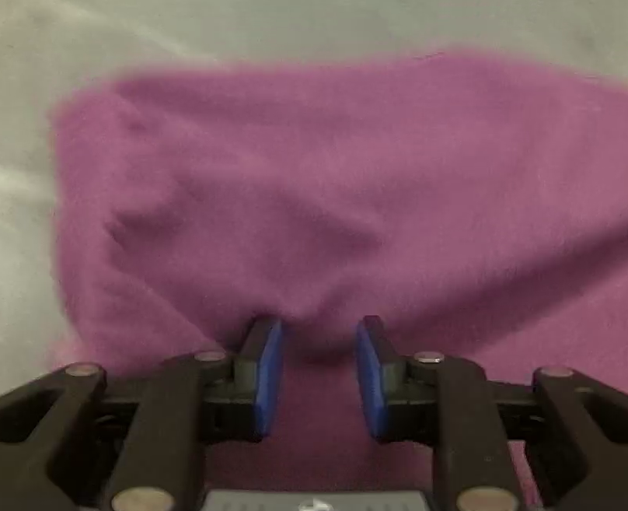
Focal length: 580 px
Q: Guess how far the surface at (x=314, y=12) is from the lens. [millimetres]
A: 331
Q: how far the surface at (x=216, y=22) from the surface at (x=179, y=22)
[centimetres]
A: 2.2
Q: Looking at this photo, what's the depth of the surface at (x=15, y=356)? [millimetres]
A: 186
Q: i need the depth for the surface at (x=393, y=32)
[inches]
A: 12.9
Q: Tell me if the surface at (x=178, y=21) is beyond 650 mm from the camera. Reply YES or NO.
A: NO
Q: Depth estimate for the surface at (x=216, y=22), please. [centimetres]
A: 31.2
